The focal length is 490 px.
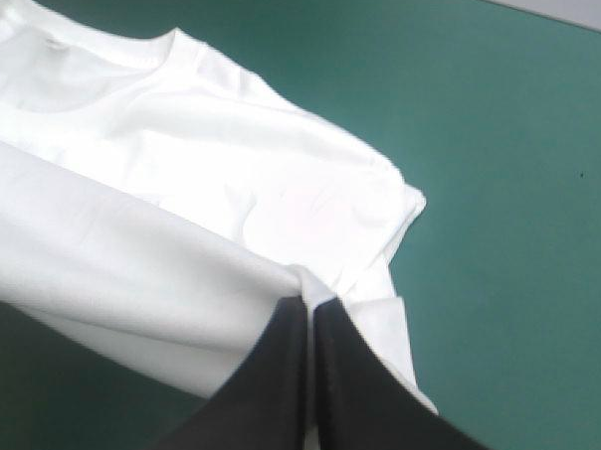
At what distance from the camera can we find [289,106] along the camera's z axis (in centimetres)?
35.6

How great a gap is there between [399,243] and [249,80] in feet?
0.54

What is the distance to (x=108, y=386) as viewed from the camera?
0.28 m

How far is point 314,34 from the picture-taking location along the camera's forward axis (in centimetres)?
39.3

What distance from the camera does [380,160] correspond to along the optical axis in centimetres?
33.4

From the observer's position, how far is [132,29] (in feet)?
1.29

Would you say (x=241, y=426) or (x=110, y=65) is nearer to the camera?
(x=241, y=426)

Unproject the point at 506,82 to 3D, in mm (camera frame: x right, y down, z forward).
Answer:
(158, -109, 374)

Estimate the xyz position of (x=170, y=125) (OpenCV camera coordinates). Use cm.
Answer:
(-8.7, -6.7, 32.8)

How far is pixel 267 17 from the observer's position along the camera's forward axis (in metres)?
0.40

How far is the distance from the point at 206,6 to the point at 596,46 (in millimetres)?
318

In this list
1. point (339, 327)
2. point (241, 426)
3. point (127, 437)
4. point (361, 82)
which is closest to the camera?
point (241, 426)

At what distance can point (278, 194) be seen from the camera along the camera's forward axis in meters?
0.32

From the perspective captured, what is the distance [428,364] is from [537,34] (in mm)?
284

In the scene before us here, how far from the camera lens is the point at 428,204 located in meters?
0.33

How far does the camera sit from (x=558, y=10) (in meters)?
0.40

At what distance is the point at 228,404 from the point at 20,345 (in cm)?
26.7

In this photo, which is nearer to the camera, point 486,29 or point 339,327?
point 339,327

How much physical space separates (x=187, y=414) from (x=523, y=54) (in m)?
0.35

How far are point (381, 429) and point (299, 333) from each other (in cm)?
3.4

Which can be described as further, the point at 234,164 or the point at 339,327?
the point at 234,164

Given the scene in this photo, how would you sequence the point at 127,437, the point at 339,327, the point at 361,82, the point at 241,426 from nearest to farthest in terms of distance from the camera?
the point at 241,426
the point at 339,327
the point at 127,437
the point at 361,82

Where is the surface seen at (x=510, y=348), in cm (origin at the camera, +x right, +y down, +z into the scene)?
(12.2, 7.2, 29.2)
